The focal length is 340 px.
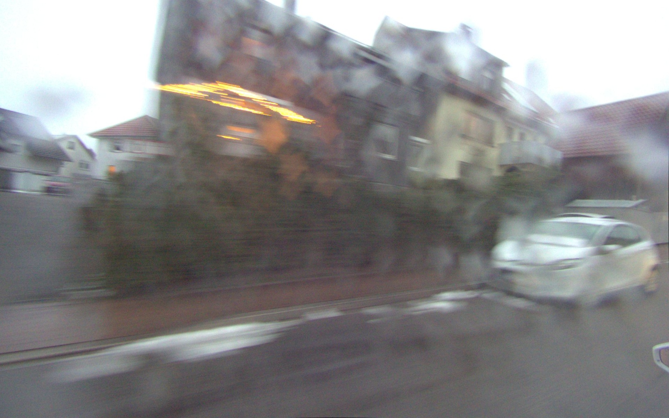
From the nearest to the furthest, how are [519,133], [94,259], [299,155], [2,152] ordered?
[94,259] → [299,155] → [519,133] → [2,152]

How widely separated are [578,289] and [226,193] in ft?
19.7

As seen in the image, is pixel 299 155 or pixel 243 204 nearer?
pixel 243 204

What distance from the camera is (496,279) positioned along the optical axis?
20.0ft

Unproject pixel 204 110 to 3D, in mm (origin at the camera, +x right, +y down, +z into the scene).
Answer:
(-2317, -1704, 6004)

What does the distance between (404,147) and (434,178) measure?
8.93 feet

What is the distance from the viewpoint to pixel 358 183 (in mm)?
7368

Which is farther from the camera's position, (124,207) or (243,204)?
(243,204)

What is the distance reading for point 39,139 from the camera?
3547 centimetres

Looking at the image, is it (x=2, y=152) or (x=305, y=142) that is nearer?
(x=305, y=142)

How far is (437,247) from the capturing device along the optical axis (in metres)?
8.56

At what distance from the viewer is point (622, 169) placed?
17.8 metres

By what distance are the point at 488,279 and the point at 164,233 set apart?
5505 millimetres

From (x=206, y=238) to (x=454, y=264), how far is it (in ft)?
19.4

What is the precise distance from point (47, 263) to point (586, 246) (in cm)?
940

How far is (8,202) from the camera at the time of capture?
41.9 ft

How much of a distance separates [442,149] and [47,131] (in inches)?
1691

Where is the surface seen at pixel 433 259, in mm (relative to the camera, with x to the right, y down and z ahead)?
(2429, 1153, 8604)

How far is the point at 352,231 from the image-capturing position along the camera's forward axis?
7.08 m

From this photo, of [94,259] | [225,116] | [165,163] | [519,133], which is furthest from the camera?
[519,133]

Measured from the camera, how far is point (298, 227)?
639cm

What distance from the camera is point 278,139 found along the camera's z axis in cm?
672

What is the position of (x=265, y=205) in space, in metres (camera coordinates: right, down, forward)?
(-1.28, -0.10, 6.15)
